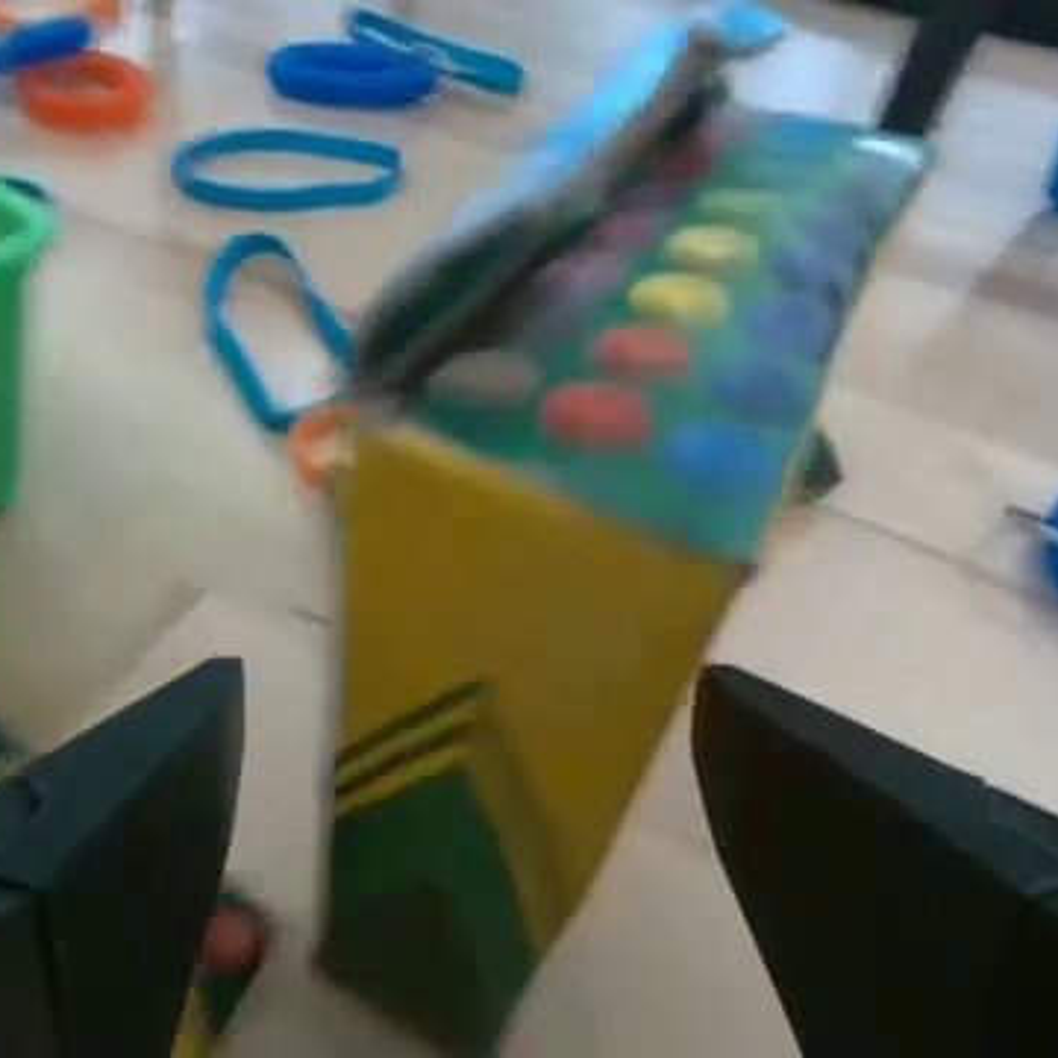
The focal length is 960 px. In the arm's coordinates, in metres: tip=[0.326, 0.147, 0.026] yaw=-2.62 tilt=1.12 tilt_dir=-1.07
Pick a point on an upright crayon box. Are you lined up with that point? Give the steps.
Upright crayon box: pixel (568, 559)
Spot straight below the gripper: (457, 859)
Offset right in the image ≈ -0.003 m
Offset up in the image ≈ -0.023 m, after correcting for the viewing angle (in raw pixels, the point is above the landing spot)
Image right, in the arm's axes = (cos(yaw), sin(yaw)) = (cos(-2.62), sin(-2.62)) = (-0.867, -0.498)
Image up, in the arm's axes = (-sin(yaw), cos(yaw)) = (0.498, -0.867)
Move = offset right * image right + offset up * image up = -0.003 * (-0.867, -0.498) + (-0.023) * (0.498, -0.867) = (-0.009, 0.021) m
Target = tip + move = (0.326, 0.147) + (-0.009, 0.021) = (0.317, 0.168) m
Distance to move = sqrt((-0.009)^2 + 0.021^2) = 0.023 m
Lined up (within 0.02 m)? 0.023 >= 0.02, so no
